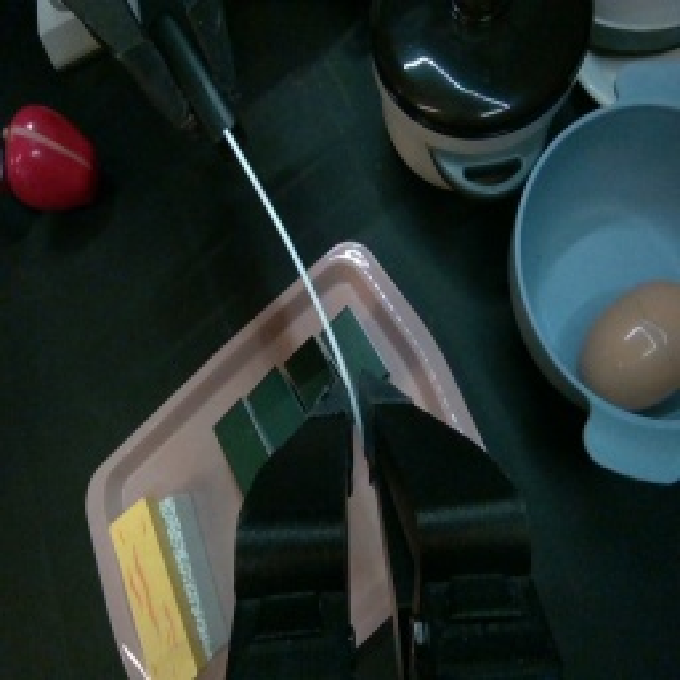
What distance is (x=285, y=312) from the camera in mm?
282

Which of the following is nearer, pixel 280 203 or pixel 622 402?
pixel 622 402

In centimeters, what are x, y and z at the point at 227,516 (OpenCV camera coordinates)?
(-7.1, 8.3, 25.7)

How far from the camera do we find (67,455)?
290 millimetres

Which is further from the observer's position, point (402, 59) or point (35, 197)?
point (35, 197)

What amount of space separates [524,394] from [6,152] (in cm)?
37.6

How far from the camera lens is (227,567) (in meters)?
0.25

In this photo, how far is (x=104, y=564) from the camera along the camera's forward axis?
25.6cm

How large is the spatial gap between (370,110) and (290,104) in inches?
2.53

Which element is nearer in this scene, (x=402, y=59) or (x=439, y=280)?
(x=402, y=59)

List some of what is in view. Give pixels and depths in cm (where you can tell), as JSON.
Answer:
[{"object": "roll", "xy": [274, 426]}, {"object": "red fruit", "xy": [49, 152], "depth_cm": 30.1}]

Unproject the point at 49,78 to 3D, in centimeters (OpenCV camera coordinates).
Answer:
(-27.5, -18.2, 38.7)

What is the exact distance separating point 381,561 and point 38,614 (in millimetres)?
224

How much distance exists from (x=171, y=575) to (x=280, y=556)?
18.6 centimetres

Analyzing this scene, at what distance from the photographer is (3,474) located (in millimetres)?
295

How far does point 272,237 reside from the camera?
0.992ft

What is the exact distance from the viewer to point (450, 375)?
250 mm

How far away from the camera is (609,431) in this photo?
7.36 inches
